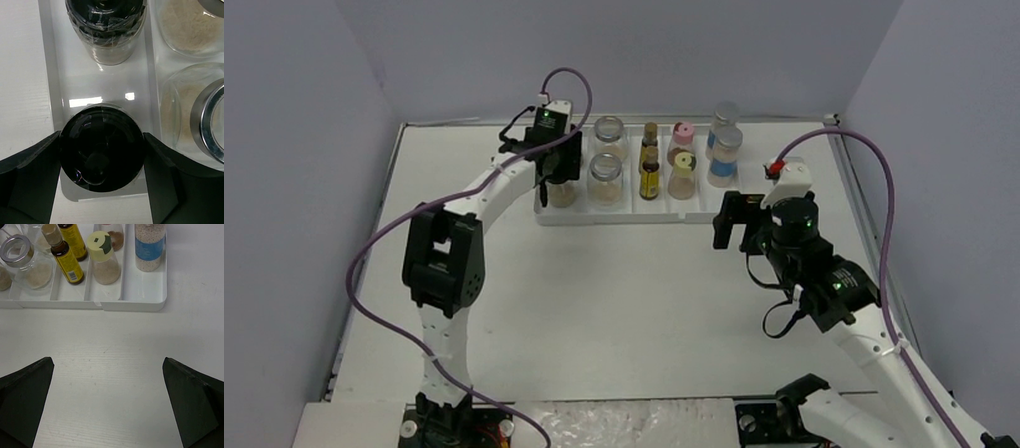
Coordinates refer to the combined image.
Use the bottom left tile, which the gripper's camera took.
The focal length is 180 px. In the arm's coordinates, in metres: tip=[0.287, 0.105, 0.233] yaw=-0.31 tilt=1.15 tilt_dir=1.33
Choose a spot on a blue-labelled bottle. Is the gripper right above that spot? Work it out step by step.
Blue-labelled bottle: at (150, 245)
Going straight down, the gripper lands at: (125, 378)
Error right in the image ≈ 0.060 m
Error up in the image ≈ 0.243 m
Image right, in the arm's axes = (cos(yaw), sin(yaw)) = (cos(-0.31), sin(-0.31)) = (0.952, -0.305)
Image up, in the arm's axes = (-sin(yaw), cos(yaw)) = (0.305, 0.952)
Move = error right * image right + error up * image up = 0.060 * (0.952, -0.305) + 0.243 * (0.305, 0.952) = (0.131, 0.213) m
Target = tip + move = (0.287, 0.105) + (0.131, 0.213) = (0.418, 0.318) m
Distance to move = sqrt(0.131^2 + 0.213^2) = 0.250 m
Lined up (within 0.02 m)? 0.250 >= 0.02, so no
